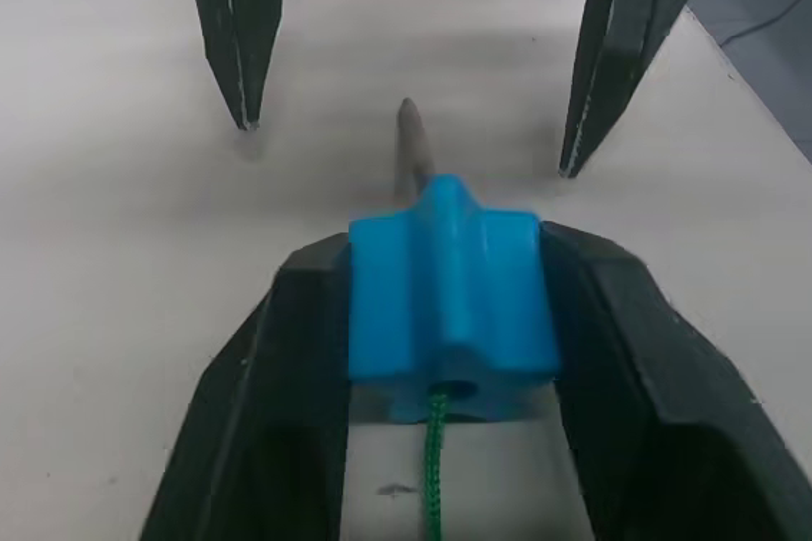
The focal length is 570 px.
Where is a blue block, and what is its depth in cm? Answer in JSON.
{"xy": [449, 310], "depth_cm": 7.5}
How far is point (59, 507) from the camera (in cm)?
8.8
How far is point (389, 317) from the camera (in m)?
0.083
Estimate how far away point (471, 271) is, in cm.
8.1
